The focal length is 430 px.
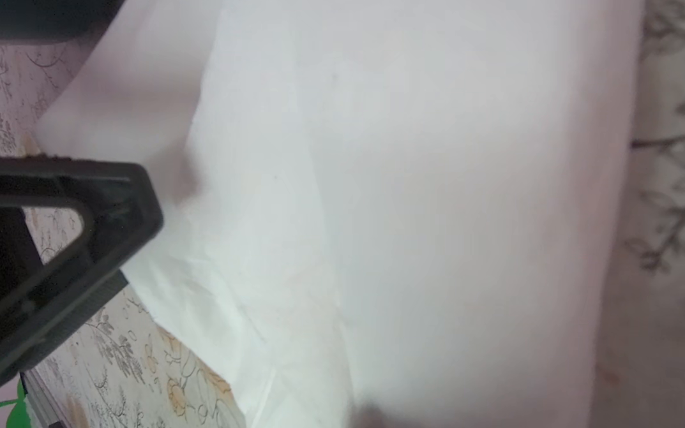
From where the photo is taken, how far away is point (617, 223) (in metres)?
0.058

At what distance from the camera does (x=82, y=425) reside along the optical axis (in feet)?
1.201

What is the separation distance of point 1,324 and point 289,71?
87 millimetres

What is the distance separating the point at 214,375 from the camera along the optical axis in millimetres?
160

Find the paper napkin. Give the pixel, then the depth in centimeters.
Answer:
(413, 145), 6.8 centimeters

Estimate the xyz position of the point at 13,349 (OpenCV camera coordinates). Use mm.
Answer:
(-74, 29, 99)

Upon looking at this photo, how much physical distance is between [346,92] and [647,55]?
43 mm

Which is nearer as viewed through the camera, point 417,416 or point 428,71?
point 428,71

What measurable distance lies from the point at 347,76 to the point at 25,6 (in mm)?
137

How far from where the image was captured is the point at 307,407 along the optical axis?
115 millimetres

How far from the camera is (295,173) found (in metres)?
0.090

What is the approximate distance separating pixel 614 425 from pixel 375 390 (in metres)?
0.046

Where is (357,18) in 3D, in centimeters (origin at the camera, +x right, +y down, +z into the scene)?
(0.2, -2.9, 6.9)

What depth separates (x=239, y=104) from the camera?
10.2cm

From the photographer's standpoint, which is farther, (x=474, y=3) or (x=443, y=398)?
(x=443, y=398)

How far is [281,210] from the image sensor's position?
97mm

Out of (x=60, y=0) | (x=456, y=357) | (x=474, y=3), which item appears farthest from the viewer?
(x=60, y=0)

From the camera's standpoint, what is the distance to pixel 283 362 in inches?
4.65
